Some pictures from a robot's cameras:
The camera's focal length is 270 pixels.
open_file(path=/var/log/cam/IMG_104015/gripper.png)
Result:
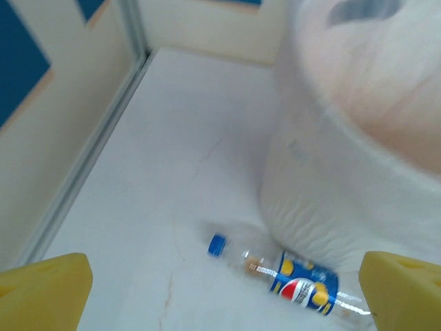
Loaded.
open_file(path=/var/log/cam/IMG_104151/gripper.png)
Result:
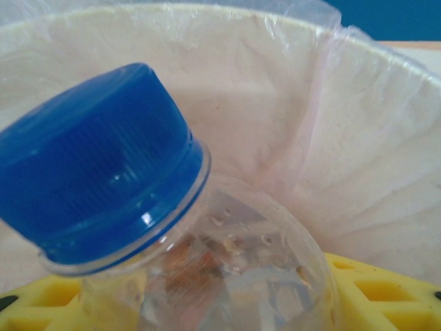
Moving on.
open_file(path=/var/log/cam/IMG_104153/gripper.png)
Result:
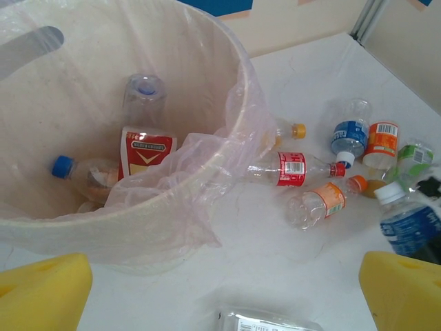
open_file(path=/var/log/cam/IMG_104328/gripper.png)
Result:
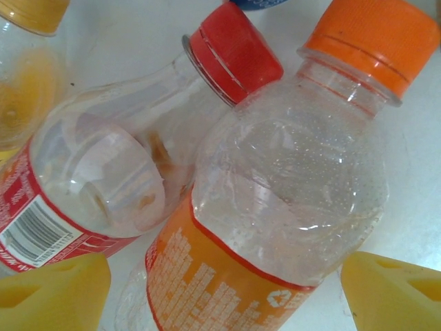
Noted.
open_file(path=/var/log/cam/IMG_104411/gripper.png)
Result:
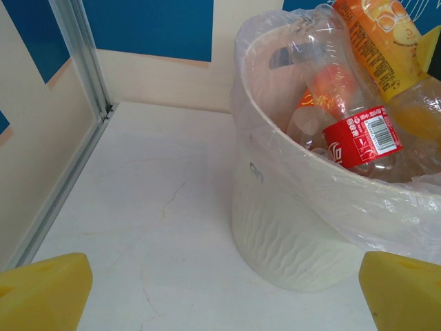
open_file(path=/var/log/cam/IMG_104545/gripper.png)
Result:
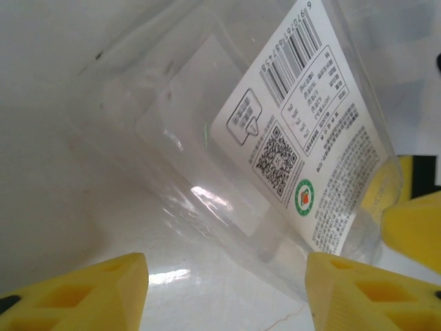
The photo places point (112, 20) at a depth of 9.5 cm.
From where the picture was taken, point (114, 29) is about 9.6 cm away.
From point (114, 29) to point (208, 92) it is 4.5 cm.
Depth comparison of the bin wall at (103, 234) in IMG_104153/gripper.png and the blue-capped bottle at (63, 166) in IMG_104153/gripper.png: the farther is the blue-capped bottle.
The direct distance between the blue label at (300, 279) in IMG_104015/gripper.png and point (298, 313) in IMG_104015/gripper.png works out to 6.9 cm.
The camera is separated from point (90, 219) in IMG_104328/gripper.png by 9.1 cm.
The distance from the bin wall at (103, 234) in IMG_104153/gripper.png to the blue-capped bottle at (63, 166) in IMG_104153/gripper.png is 25.4 cm.
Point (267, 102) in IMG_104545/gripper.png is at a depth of 14.6 cm.
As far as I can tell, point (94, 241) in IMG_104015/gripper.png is 41.3 cm from the camera.
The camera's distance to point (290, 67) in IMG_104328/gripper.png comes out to 11.1 cm.
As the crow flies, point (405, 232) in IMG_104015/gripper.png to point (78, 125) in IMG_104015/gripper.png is 52.3 cm.
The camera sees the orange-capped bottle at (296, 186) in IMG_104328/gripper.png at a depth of 7.3 cm.
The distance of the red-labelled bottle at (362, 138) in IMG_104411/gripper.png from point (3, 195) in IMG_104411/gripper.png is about 50.8 cm.
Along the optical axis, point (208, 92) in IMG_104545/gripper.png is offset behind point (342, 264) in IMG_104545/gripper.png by 4.3 cm.
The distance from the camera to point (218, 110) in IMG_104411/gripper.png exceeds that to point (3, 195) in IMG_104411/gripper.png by 25.1 cm.
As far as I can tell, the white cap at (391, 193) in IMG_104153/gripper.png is 33.9 cm from the camera.
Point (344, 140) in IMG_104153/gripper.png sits 51.5 cm from the camera.
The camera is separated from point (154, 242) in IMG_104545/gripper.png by 11.1 cm.
